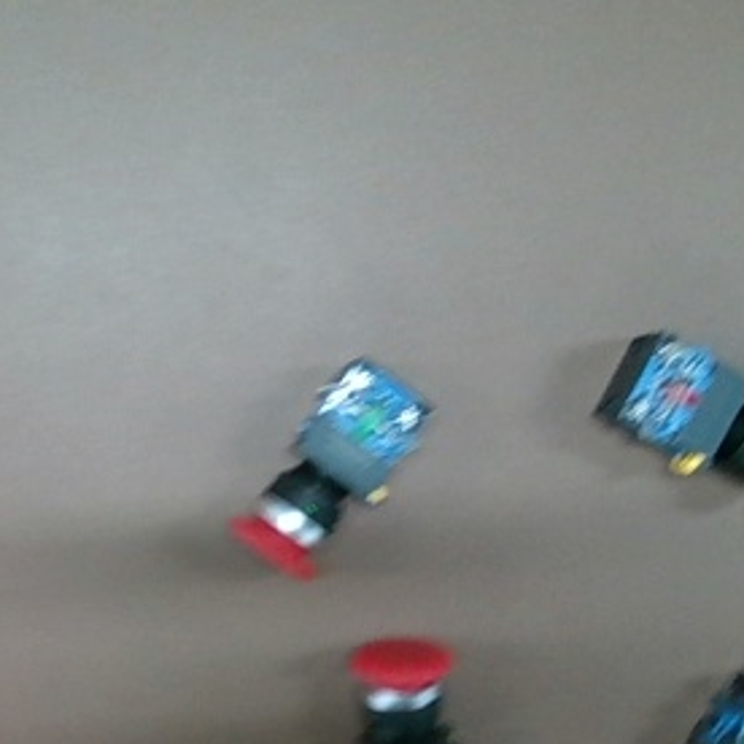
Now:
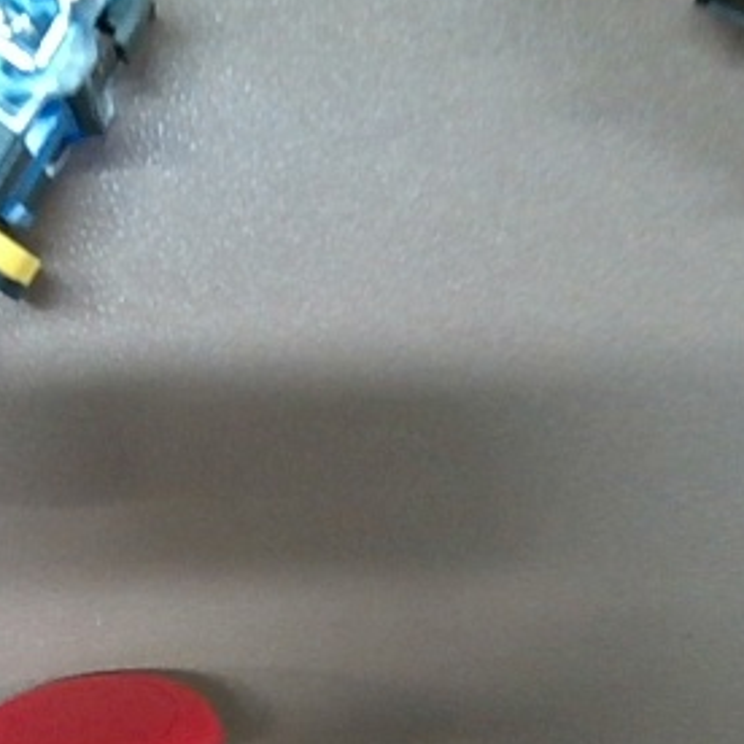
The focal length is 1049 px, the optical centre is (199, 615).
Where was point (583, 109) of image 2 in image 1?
[555, 445]
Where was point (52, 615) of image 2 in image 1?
[360, 617]
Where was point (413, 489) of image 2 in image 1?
[494, 572]
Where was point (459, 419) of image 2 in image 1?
[511, 548]
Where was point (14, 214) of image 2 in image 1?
[375, 483]
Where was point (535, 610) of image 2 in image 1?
[538, 618]
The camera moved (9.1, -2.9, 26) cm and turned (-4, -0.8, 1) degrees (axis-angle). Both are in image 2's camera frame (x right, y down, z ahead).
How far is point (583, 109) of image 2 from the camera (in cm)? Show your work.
In image 1: (555, 445)
Lens distortion: small
With the camera's turn undone = (555, 445) rotated by (4, 0.8, -1) degrees = (573, 361)
Shift in y = 361 - 109 = 252 px
Pixels from centre = 361 - 615 = -254 px
Depth = (focal length * move down - pixels from centre * move ahead) / shift = (1049 * (-2.9) - (-254) * 26) / 252 = (-3042.1 - (-6604)) / 252 = 3561.9 / 252 = 14.1 cm
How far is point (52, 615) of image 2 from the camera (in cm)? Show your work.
In image 1: (360, 617)
Lens distortion: small
With the camera's turn undone = (360, 617) rotated by (4, 0.8, -1) degrees = (375, 541)
Shift in x = 375 - 52 = 323 px
Pixels from centre = 375 - 199 = 176 px
Depth = (focal length * move right - pixels from centre * move ahead) / shift = (1049 * 9.1 - 176 * 26) / 323 = (9545.9 - 4576) / 323 = 4969.9 / 323 = 15.4 cm
